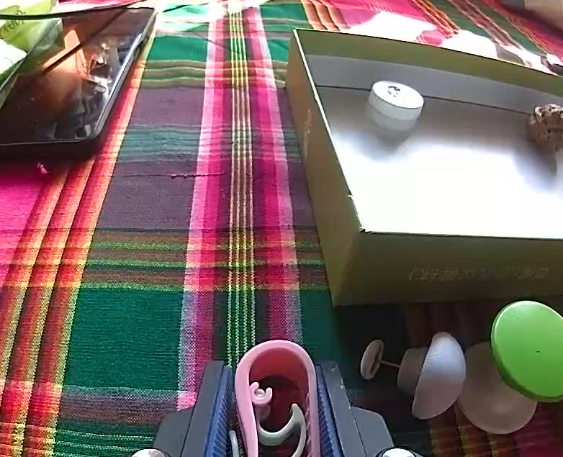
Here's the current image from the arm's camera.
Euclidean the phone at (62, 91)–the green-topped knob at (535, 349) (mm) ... 237
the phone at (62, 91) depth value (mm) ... 206
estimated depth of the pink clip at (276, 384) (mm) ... 123
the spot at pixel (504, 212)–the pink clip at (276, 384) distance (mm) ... 137
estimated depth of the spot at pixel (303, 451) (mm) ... 108
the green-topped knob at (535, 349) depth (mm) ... 109
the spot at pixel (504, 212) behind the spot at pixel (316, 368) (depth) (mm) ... 78
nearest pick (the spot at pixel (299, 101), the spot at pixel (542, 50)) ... spot at pixel (299, 101)
